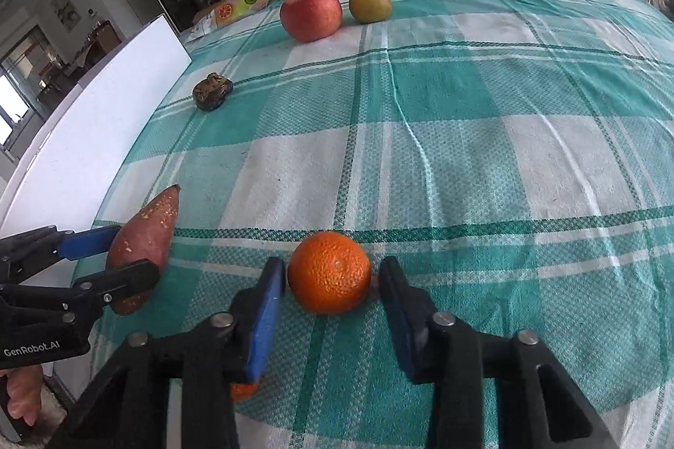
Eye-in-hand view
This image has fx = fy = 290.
**Question:** First claim: the small orange at (330, 269) is closer to the camera than the apple. Second claim: the apple is closer to the camera than the small orange at (330, 269). Which should be rejected, the second claim or the first claim?
**Answer:** the second claim

**Question:** Suppose a haze effect is added that grows stronger toward the top of the picture; which of the small orange at (330, 269) or the apple looks hazier?
**Answer:** the apple

**Question:** Suppose both were swapped for identical balls at the same spots. Which ball would appear larger, the apple or the small orange at (330, 269)?
**Answer:** the small orange

